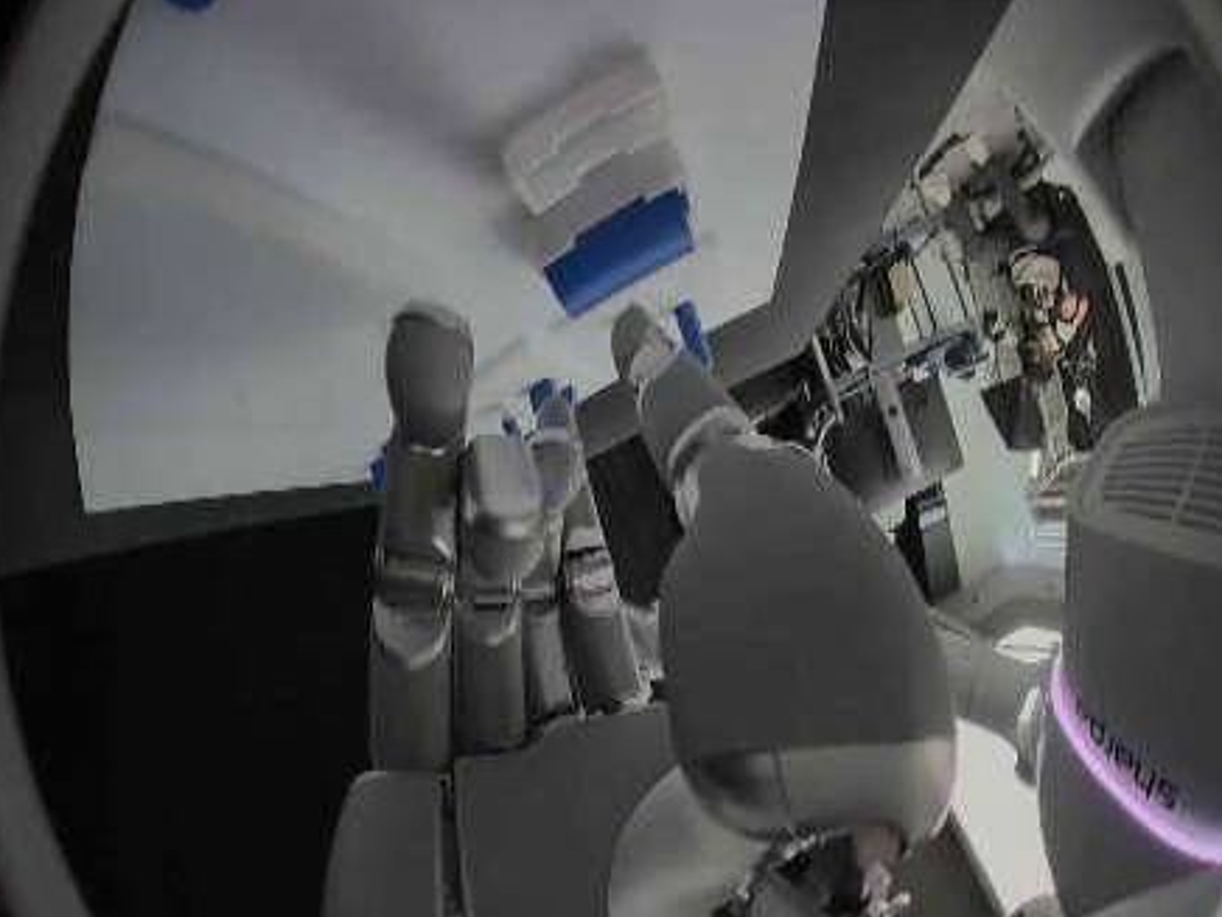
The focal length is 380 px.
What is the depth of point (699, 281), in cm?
24.6
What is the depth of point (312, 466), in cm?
21.9
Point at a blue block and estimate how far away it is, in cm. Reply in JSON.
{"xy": [620, 270], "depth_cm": 14.3}
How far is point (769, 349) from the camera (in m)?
0.567
